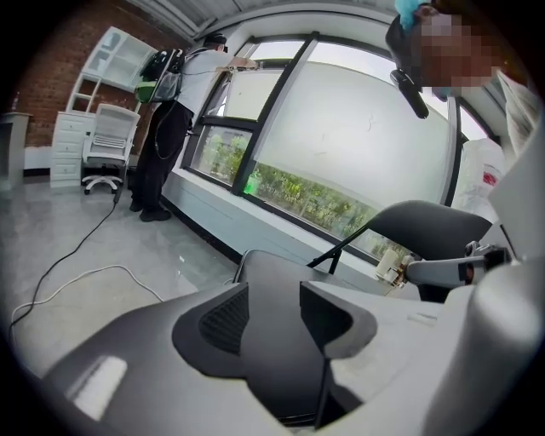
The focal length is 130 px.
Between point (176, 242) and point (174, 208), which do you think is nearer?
point (176, 242)

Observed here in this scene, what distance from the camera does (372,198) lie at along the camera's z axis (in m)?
0.834

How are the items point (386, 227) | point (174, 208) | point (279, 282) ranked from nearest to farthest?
point (279, 282), point (386, 227), point (174, 208)

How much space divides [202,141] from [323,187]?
58.59 inches

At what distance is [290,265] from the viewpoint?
373 mm

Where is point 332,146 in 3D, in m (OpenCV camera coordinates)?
(0.463, -0.564, 0.877)

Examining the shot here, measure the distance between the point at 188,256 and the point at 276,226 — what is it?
60.1cm

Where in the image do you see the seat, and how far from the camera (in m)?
(272, 281), 0.270 m

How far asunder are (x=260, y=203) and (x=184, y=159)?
115.4cm

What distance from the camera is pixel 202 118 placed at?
1193mm

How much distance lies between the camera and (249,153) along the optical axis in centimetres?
99.9

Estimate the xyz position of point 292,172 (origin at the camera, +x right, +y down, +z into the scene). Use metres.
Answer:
(0.159, -0.384, 1.017)

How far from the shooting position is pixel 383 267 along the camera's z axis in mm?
686

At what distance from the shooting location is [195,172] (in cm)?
127.2

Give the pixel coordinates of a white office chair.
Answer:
(106, 146)

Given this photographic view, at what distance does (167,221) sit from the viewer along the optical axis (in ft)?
3.005

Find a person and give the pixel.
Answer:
(166,129)

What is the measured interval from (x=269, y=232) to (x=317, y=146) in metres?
0.768

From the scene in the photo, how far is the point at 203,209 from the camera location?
913 millimetres

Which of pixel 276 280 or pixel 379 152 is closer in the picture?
pixel 276 280
